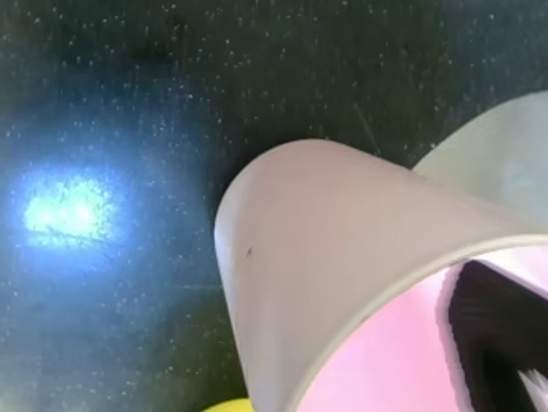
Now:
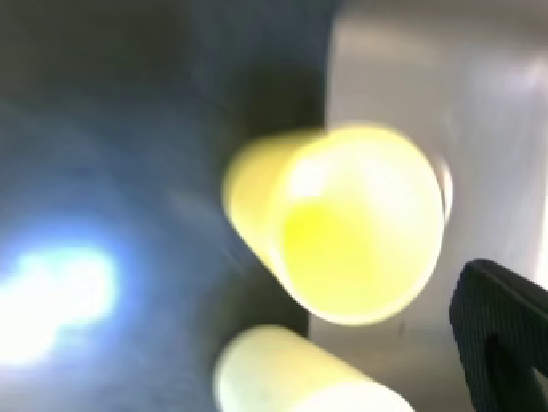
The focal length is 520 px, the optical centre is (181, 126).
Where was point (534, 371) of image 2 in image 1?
on the gripper
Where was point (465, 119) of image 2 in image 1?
hidden
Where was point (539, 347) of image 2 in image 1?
on the gripper
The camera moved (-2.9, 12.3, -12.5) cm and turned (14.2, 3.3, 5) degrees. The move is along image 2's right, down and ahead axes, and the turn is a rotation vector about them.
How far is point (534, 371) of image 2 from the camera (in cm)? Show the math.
Match in image 1: it moves with the camera, so can't triangulate
Depth ~ 7.6 cm
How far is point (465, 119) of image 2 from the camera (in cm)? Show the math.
Match in image 1: hidden, so can't triangulate
Depth ~ 32.2 cm
